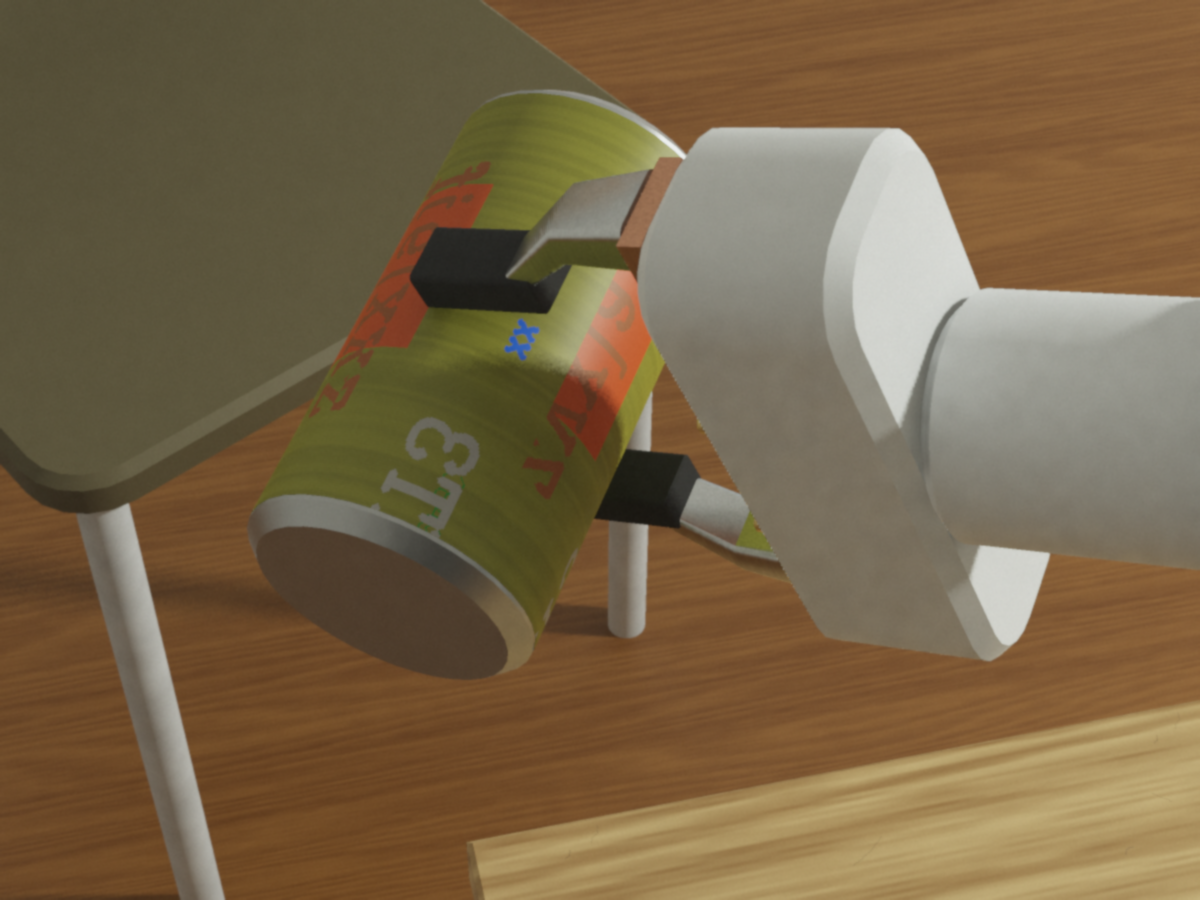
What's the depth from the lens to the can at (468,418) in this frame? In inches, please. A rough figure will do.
About 17 inches.
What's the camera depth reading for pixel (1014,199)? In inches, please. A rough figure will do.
About 77 inches.
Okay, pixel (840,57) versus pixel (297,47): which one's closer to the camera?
Pixel (297,47).
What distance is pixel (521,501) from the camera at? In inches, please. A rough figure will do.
About 17 inches.
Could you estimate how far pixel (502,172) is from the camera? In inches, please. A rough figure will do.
About 19 inches.
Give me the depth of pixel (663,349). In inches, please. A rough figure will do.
About 16 inches.
